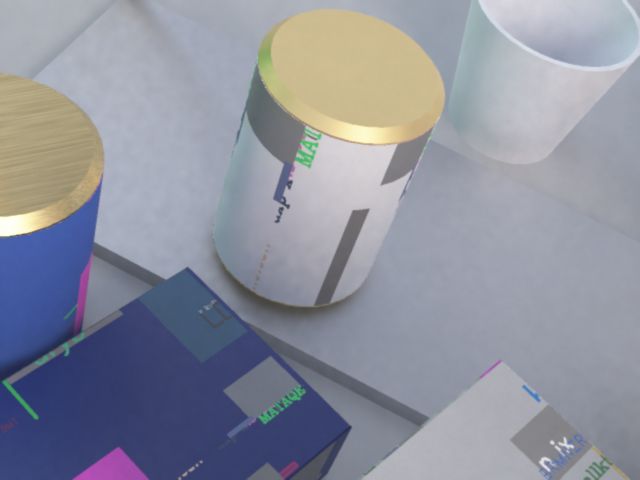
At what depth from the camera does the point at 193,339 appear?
406mm

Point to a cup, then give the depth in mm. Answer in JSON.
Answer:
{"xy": [528, 86], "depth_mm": 524}

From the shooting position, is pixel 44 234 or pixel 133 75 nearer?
pixel 44 234

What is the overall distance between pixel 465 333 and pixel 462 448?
223 mm

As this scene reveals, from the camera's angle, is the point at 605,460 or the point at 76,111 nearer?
the point at 605,460

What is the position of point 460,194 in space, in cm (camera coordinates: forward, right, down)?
(53.8, 7.1, -2.3)

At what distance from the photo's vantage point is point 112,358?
39.2 centimetres

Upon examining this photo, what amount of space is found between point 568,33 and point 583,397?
0.213 metres

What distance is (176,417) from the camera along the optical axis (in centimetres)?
38.3

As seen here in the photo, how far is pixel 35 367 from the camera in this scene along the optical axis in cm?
38.2

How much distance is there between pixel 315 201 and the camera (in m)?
0.411

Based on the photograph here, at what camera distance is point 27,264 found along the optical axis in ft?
1.143

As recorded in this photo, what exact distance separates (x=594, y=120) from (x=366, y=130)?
27.2 cm

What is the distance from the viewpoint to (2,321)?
36.8 cm

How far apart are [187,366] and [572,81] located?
0.792 ft

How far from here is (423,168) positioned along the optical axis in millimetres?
543

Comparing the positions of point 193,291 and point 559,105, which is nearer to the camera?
point 193,291

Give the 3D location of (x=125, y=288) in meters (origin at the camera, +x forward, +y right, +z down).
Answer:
(0.462, -0.084, 0.021)
